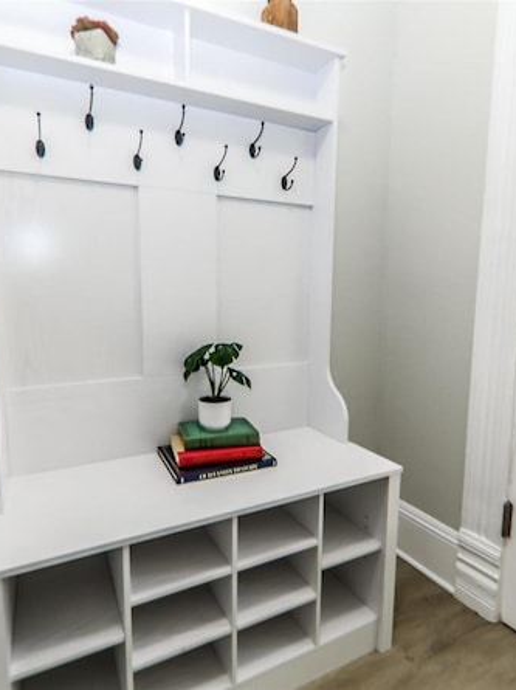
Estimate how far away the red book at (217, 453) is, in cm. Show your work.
Edge pixels: (170, 445), (263, 456)
Real span ≈ 25.8 cm
Apparent span = √((263 - 170)² + (456 - 445)²) = 94 px
Focal length ≈ 430 px
Depth = focal length · real span / apparent span = 430 · 25.8 / 94 = 118.0 cm
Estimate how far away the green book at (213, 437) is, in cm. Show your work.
Edge pixels: (179, 435), (258, 430)
Real span ≈ 22.4 cm
Apparent span = √((258 - 179)² + (435 - 430)²) = 79 px
Depth = focal length · real span / apparent span = 430 · 22.4 / 79 = 121.9 cm
